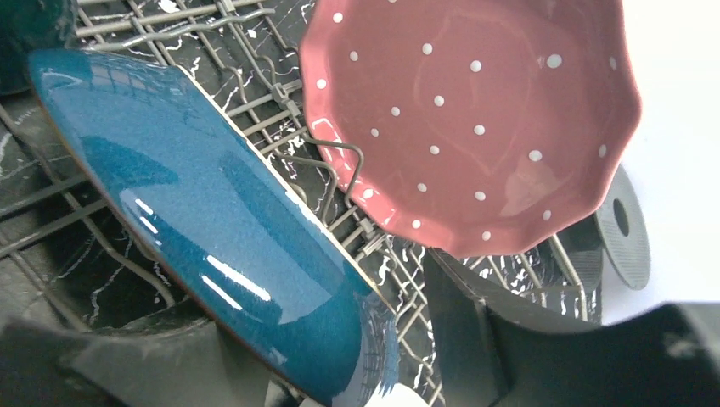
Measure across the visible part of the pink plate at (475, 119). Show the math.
Physical span ≈ 19.1 cm
Edges: (308, 129), (636, 129)
Span in pixels = 636 − 308 = 328 px
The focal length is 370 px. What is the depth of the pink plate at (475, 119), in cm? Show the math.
Distance = focal length × physical span ÷ span in pixels = 370 × 19.1 ÷ 328 = 21.5 cm
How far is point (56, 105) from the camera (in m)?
0.080
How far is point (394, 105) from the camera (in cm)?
23.6
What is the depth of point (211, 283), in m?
0.080
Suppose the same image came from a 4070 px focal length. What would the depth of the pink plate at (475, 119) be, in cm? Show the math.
Distance = focal length × physical span ÷ span in pixels = 4070 × 19.1 ÷ 328 = 237.0 cm
